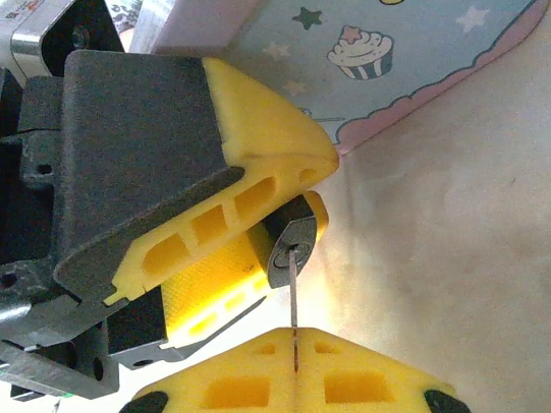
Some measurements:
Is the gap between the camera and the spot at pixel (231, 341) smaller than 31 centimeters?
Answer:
yes
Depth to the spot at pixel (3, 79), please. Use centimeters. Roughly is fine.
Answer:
10 centimeters
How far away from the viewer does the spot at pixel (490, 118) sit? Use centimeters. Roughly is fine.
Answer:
10 centimeters
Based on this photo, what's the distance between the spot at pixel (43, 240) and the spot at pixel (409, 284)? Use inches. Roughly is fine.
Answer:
4 inches
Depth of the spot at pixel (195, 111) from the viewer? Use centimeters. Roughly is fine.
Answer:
9 centimeters
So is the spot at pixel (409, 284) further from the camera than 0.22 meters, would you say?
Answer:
no
